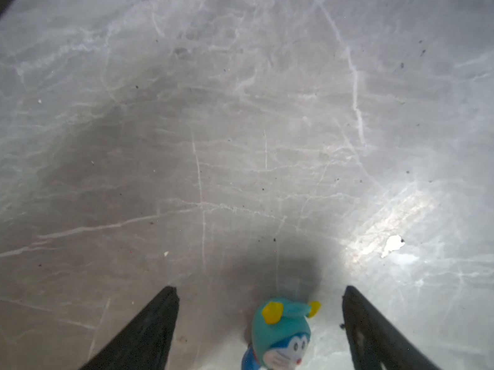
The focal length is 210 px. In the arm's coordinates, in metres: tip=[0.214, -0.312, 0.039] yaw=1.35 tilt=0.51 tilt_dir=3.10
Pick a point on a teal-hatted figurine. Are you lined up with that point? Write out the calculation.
Teal-hatted figurine: pixel (281, 332)
Where the gripper would land: (265, 274)
Offset right in the image ≈ 0.009 m
Offset up in the image ≈ -0.012 m
Image right, in the arm's axes = (cos(yaw), sin(yaw)) = (cos(1.35), sin(1.35)) = (0.219, 0.976)
Image up, in the arm's axes = (-sin(yaw), cos(yaw)) = (-0.976, 0.219)
Move = offset right × image right + offset up × image up = 0.009 × (0.219, 0.976) + (-0.012) × (-0.976, 0.219) = (0.014, 0.006) m
Goal = tip + move = (0.214, -0.312) + (0.014, 0.006) = (0.228, -0.306) m
Distance to move = √(0.014² + 0.006²) = 0.015 m
Lined up (within 0.02 m)? 0.015 < 0.02, so yes
